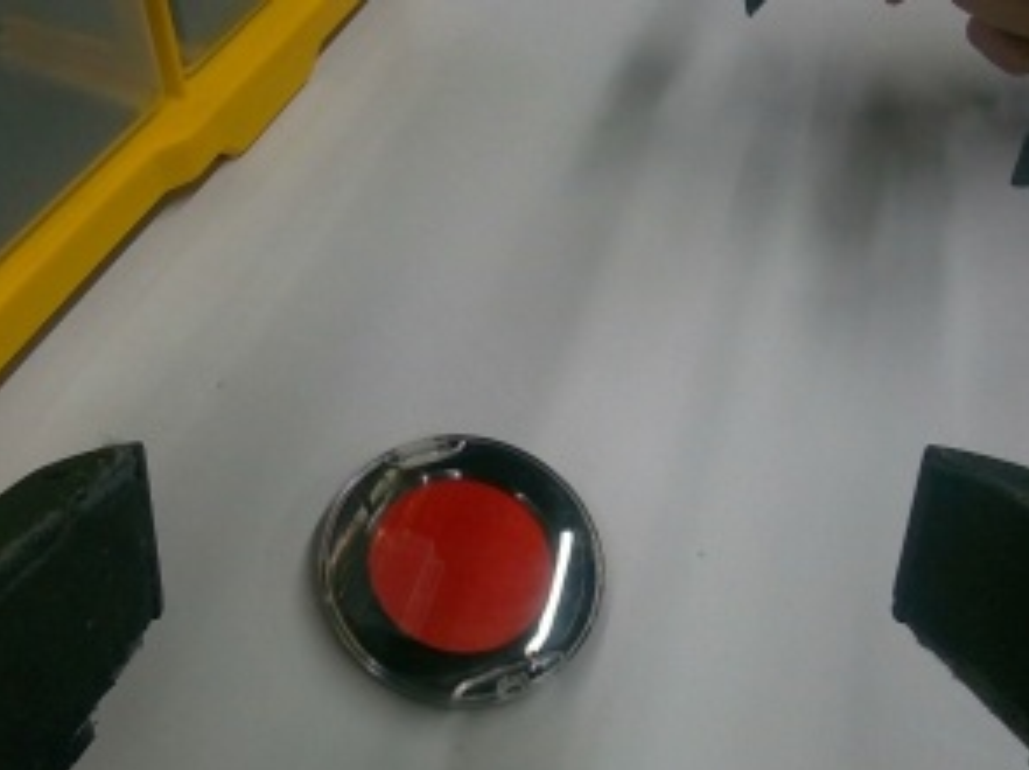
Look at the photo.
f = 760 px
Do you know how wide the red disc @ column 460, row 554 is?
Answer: about 0.04 meters
